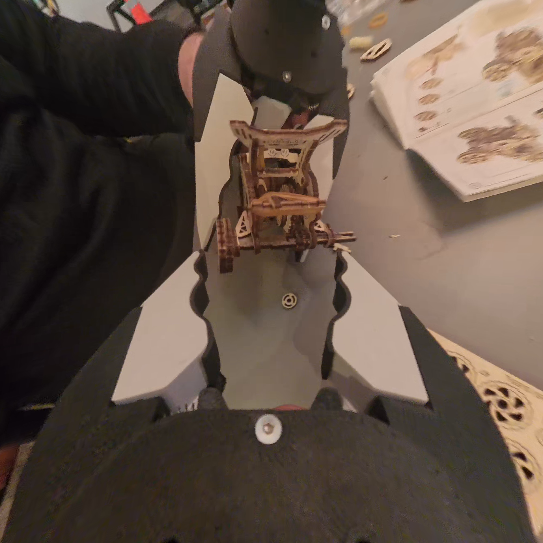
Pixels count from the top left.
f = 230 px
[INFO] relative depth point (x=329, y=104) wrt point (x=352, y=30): -144 mm
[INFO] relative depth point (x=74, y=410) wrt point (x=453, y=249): -103 mm
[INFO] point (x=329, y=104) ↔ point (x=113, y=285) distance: 257 mm
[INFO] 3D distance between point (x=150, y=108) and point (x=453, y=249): 336 mm
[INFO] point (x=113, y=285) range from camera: 240 mm
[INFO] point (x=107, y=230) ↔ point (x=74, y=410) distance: 227 mm
